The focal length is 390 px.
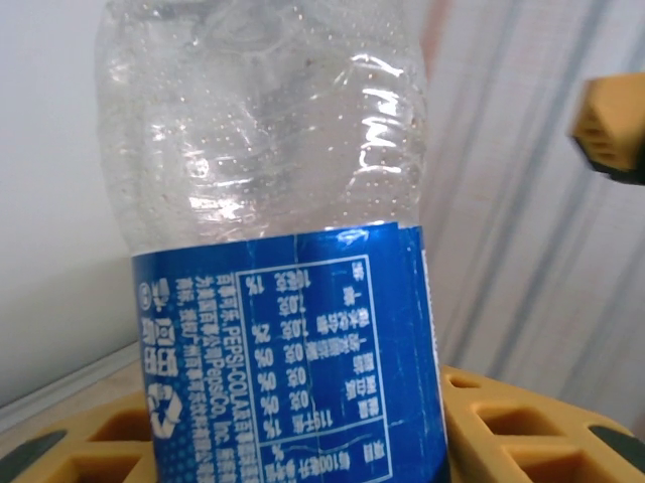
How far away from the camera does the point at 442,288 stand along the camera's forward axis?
2.435 feet

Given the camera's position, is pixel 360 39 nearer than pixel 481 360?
Yes

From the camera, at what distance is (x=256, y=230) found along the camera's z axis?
0.063 meters

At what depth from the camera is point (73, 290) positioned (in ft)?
2.060

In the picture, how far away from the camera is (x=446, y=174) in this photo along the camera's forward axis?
0.698 meters

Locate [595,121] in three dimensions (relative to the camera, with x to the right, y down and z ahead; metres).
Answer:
(0.155, -0.066, 0.218)

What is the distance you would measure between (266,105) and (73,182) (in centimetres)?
61.0

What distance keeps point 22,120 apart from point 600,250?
0.834m

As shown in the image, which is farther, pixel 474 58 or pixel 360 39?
pixel 474 58

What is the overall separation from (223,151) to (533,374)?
78.5 cm

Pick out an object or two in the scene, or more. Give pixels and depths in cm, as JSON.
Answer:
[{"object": "bottle", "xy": [282, 302], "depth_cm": 5.1}]

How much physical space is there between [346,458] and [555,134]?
2.270 ft

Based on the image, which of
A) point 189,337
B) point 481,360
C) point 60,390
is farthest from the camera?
point 481,360

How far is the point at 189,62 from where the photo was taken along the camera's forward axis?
0.226ft

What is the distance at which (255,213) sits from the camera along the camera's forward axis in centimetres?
6.4

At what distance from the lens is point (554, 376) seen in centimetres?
67.5

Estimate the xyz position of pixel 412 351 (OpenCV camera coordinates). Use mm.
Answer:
(14, 16, 56)

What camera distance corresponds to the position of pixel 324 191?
0.063m
